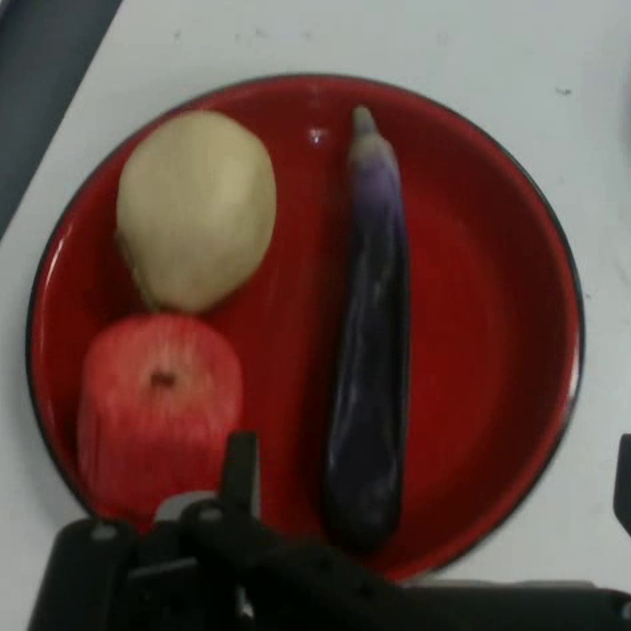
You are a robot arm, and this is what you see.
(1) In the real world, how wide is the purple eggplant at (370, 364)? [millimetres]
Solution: Approx. 29 millimeters
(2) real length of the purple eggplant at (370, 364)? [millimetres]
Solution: Approx. 190 millimeters
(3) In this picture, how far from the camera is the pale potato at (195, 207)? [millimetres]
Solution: Approx. 346 millimeters
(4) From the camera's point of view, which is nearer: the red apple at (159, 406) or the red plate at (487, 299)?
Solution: The red apple
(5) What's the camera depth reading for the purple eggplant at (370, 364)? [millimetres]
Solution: Approx. 347 millimeters
